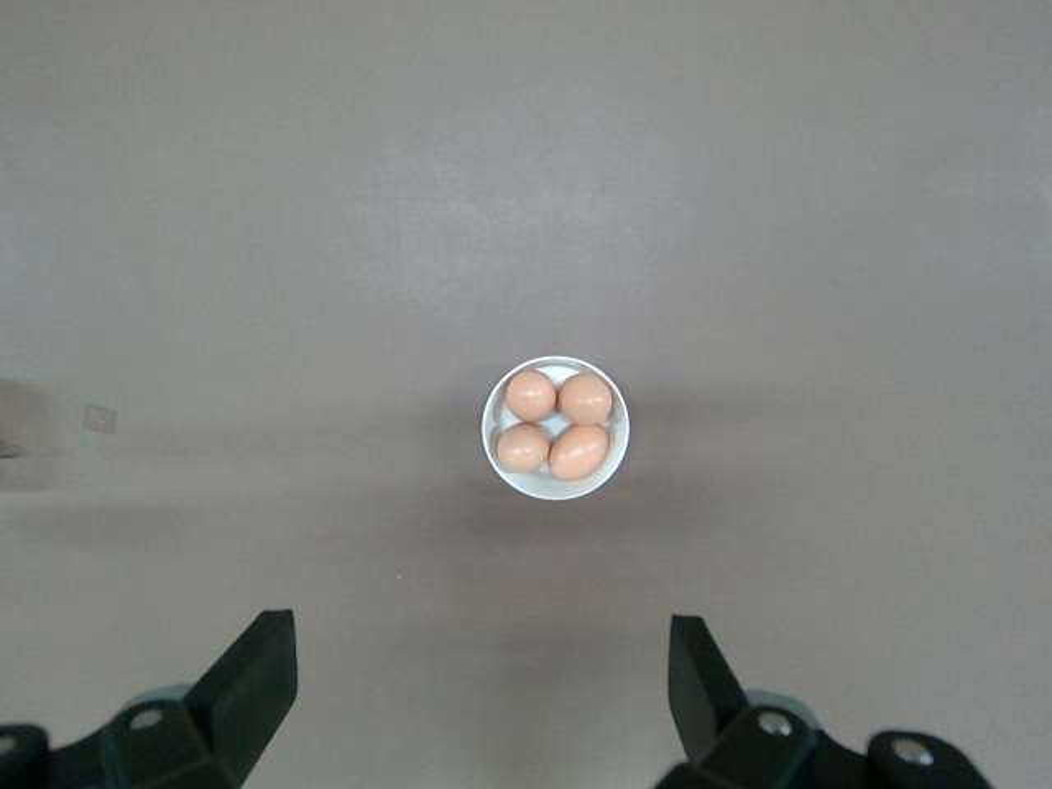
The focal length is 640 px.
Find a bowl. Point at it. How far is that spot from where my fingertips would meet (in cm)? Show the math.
Where the fingertips would meet: pixel (488, 628), depth ≈ 16.4 cm
Bowl: pixel (543, 485), depth ≈ 53.4 cm
Forward = object depth − fingertip depth = 53.4 − 16.4 = 37.0 cm
Right of the fingertips ≈ 2.2 cm
Down from the fingertips ≈ 1.5 cm
Straight-line distance = √(forward² + right² + down²) = √(37.0² + 2.2² + 1.5²) = 37.1 cm
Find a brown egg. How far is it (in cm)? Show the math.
Position in the image: (579, 451)
Edges: (551, 452), (605, 452)
Apparent size = 605 − 551 = 54 px
Actual size ≈ 4.5 cm
Distance = focal length × actual size / apparent size = 640 × 4.5 / 54 = 53.3 cm
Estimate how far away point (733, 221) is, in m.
0.536
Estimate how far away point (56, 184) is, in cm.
53.7
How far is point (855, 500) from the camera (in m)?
0.571
